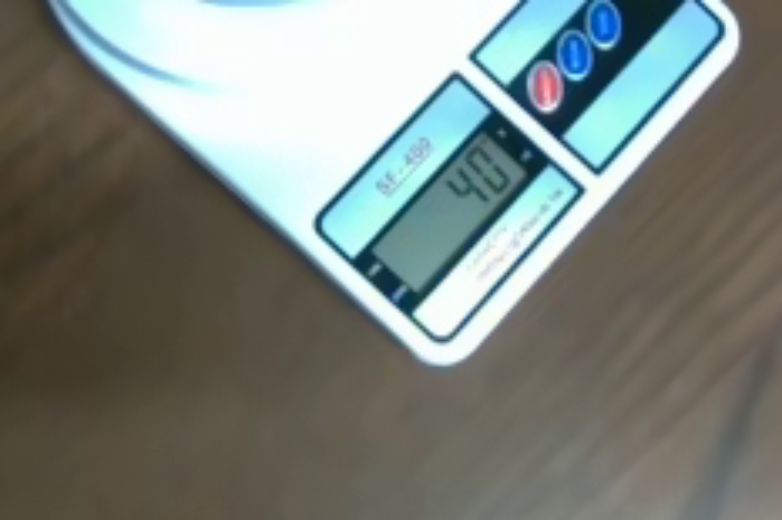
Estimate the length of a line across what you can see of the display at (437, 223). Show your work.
Real size ≈ 5.2 cm
Edges: (392, 271), (506, 153)
Apparent size = √((506 − 392)² + (271 − 153)²) = 164 px
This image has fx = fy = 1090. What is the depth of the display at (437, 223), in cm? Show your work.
Distance from the camera = focal length × real size / apparent size = 1090 × 5.2 / 164 = 34.6 cm
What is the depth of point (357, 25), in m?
0.340
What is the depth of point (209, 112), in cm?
33.9
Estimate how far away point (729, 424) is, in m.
0.342
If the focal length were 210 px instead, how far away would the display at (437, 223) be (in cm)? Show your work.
Distance from the camera = focal length × real size / apparent size = 210 × 5.2 / 164 = 6.7 cm
